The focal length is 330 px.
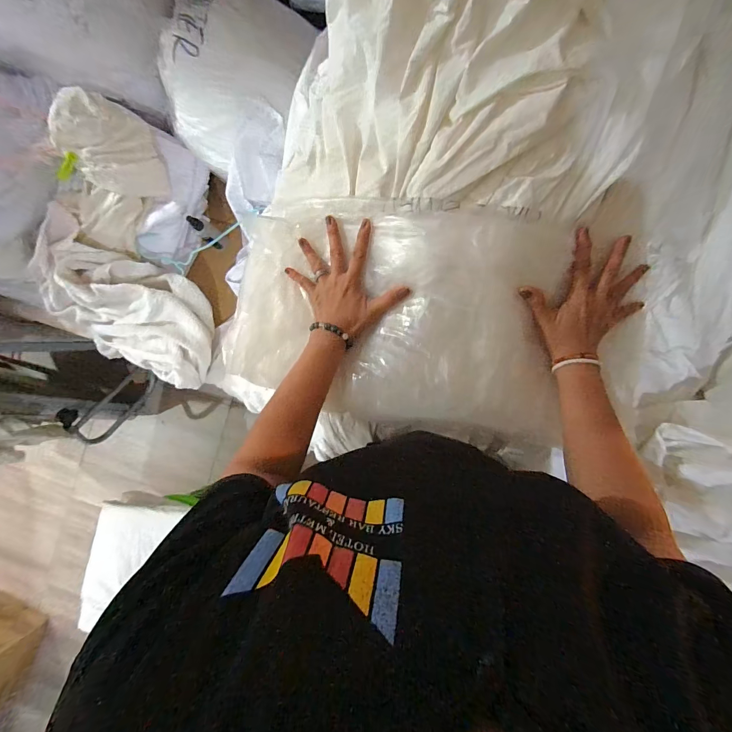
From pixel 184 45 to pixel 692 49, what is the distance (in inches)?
29.05

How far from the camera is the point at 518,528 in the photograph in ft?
1.051

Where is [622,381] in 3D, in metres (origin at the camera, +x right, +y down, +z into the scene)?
(0.360, 0.021, 0.471)

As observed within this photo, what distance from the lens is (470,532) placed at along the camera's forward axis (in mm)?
338

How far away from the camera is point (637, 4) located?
349 mm

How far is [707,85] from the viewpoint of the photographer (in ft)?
1.353

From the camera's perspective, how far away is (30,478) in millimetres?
1545

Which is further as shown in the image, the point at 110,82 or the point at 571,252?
the point at 110,82

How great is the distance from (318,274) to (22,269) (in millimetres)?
722

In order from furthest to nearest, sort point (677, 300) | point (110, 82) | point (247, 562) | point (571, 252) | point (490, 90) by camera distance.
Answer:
1. point (110, 82)
2. point (677, 300)
3. point (571, 252)
4. point (490, 90)
5. point (247, 562)

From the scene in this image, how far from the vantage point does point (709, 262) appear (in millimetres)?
472

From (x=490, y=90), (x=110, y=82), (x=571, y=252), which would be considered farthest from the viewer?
(x=110, y=82)

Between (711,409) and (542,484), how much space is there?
0.359 meters

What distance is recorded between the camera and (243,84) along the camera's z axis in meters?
0.610

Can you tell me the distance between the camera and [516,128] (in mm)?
373

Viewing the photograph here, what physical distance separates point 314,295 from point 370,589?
408 millimetres

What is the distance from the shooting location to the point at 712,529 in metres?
0.397

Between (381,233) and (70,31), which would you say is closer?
(381,233)

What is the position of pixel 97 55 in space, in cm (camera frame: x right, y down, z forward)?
(-48.5, -56.1, 59.3)

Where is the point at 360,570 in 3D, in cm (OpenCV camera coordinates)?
(-0.3, 11.6, 19.1)

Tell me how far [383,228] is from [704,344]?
1.593ft

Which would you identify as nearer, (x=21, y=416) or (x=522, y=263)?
(x=522, y=263)

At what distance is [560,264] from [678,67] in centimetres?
22.5
